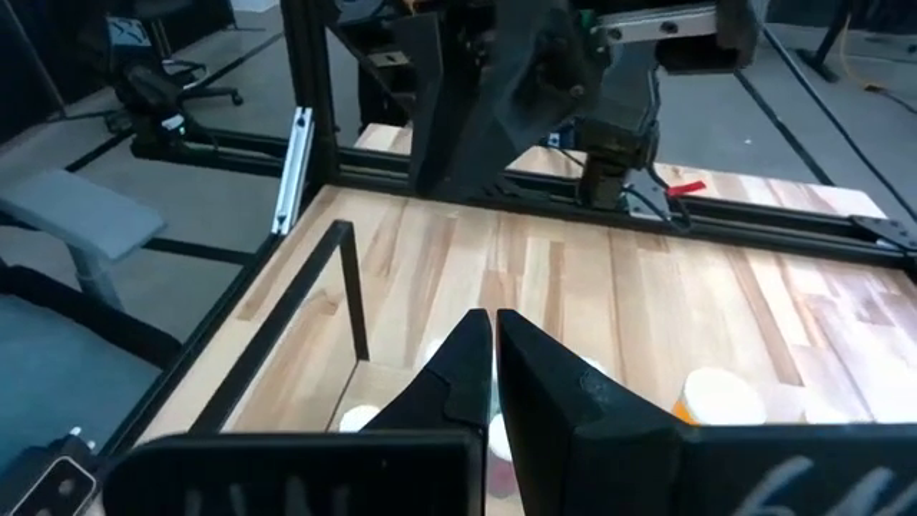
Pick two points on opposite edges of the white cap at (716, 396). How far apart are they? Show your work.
Physical size ≈ 4.5 cm
Edges: (684, 396), (758, 396)
Size in pixels = 758 − 684 = 74 px
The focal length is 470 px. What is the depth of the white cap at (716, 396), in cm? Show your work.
Depth = focal length × physical size / size in pixels = 470 × 4.5 / 74 = 28.6 cm
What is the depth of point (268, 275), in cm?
48.8
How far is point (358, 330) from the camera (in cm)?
34.1
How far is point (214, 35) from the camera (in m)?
3.375
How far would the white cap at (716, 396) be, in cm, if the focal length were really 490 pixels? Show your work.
Depth = focal length × physical size / size in pixels = 490 × 4.5 / 74 = 29.8 cm
